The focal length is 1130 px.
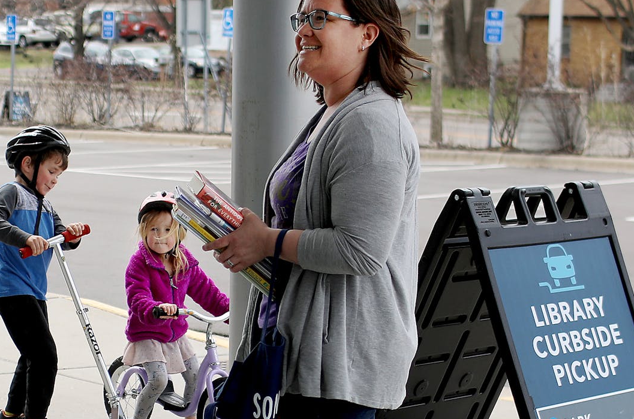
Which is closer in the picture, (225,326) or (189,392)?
(189,392)

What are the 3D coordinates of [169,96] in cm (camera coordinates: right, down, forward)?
(-366, -281, 2805)

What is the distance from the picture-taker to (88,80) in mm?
27716

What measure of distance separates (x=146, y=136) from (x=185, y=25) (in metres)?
3.04

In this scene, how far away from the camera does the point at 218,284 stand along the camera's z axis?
10.0m

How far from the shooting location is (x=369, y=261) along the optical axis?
9.75ft

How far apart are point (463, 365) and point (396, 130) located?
159cm

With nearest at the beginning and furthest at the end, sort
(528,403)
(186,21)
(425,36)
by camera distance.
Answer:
(528,403)
(186,21)
(425,36)

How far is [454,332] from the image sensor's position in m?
4.23

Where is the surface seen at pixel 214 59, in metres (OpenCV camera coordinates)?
(-4.18, -6.11, 46.12)

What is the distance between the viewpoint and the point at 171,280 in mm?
5304

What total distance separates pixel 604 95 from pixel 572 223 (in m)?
23.2

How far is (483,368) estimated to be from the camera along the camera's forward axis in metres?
4.44

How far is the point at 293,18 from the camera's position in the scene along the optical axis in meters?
3.28

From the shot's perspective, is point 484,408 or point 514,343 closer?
point 514,343

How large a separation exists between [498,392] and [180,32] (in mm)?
23791

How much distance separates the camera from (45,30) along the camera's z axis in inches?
2267

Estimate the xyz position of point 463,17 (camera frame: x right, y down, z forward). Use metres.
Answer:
(6.40, -8.36, 49.49)

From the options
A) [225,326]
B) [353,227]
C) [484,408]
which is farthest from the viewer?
[225,326]

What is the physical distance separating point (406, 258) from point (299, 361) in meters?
0.42

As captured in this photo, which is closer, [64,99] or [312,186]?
[312,186]

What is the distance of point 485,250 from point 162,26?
173 ft

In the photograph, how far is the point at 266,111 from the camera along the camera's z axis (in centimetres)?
441
